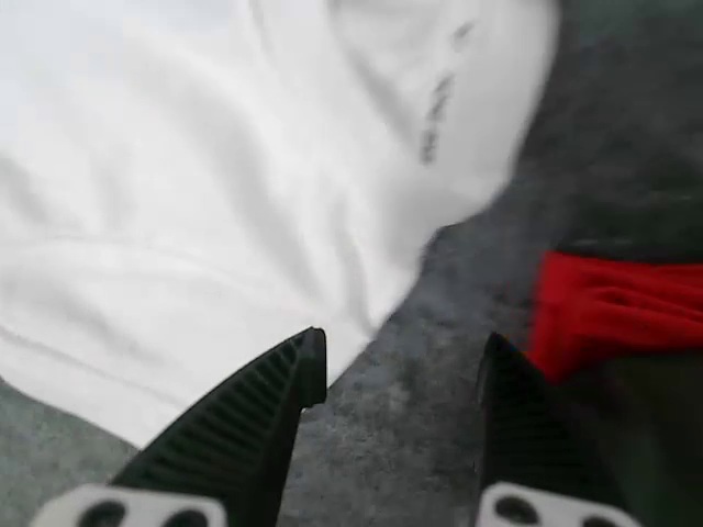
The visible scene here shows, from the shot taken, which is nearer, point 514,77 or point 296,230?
point 514,77

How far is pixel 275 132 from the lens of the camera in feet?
0.506

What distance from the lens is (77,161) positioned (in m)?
0.161

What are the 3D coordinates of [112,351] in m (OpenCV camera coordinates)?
(-0.099, 0.035, 0.197)

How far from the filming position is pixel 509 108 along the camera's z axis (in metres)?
0.149

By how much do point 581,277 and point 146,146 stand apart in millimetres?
140

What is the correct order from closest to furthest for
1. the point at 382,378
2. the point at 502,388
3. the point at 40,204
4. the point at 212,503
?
the point at 212,503
the point at 502,388
the point at 40,204
the point at 382,378

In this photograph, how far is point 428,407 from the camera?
20.5cm

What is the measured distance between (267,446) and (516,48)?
4.89 inches

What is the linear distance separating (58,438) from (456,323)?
7.28 inches

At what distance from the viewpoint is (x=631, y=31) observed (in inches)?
5.48

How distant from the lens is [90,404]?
8.35 inches

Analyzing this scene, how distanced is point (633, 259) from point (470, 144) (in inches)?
2.77

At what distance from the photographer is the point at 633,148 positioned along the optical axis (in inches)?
6.03

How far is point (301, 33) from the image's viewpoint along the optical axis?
0.466 feet

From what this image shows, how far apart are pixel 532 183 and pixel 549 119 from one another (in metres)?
0.020

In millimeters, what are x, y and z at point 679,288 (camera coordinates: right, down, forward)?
(90, 7, 141)

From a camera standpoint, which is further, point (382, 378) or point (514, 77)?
point (382, 378)

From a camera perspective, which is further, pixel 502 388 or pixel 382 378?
pixel 382 378

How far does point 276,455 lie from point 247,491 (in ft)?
0.051

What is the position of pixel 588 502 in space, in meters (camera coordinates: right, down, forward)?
(0.035, 0.037, 0.076)

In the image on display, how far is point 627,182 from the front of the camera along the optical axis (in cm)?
15.8

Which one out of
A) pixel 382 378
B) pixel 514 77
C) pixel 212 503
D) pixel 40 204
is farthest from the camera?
pixel 382 378
